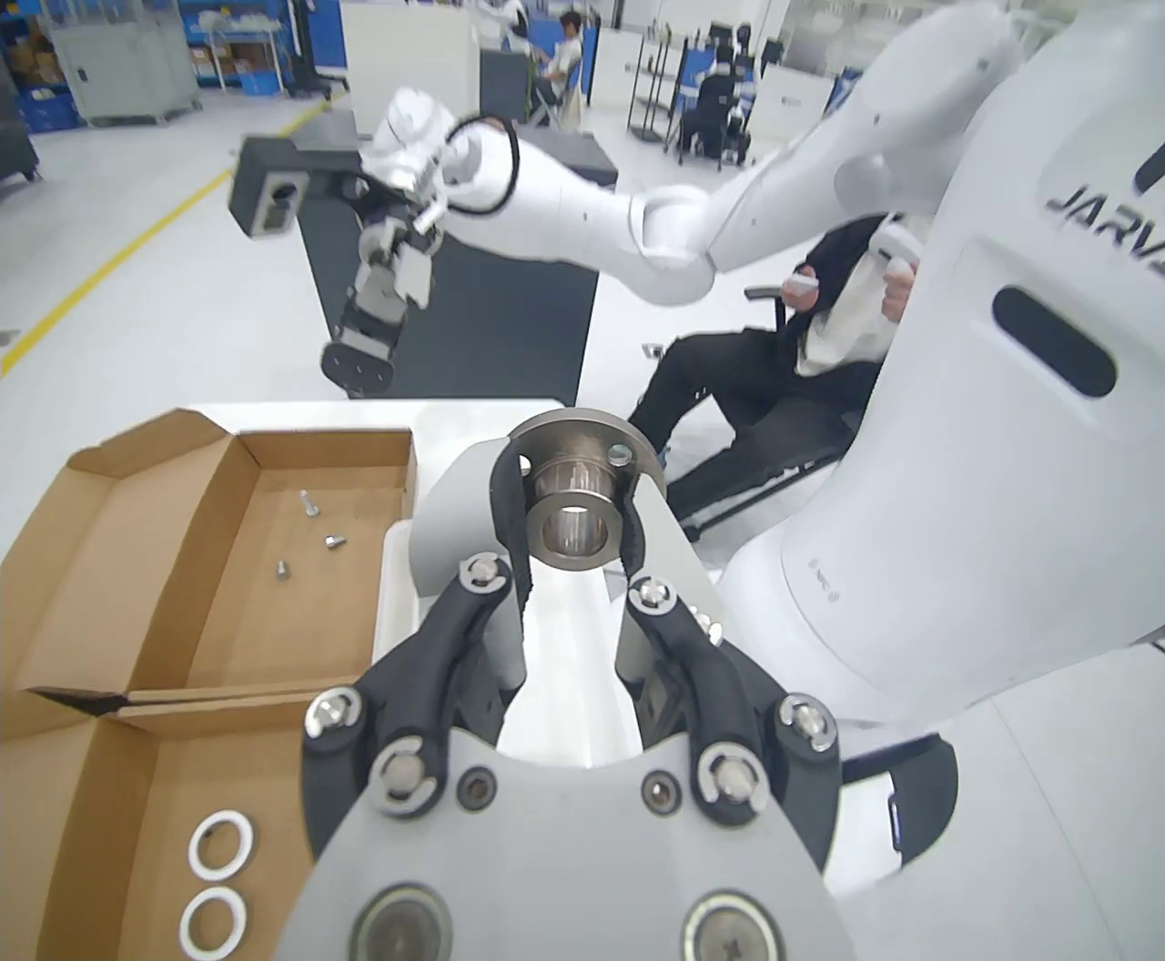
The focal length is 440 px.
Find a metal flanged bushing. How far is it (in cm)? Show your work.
Pixel: (584, 459)
Edges: (579, 409), (604, 563)
Size in the image = sqrt((604 - 579)**2 + (563 - 409)**2) = 156 px
Actual size ~ 5.0 cm
Distance from the camera = focal length * actual size / size in the image = 440 * 5.0 / 156 = 14.1 cm
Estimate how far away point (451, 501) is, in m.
0.10
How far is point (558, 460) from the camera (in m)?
0.14
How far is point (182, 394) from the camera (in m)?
1.62
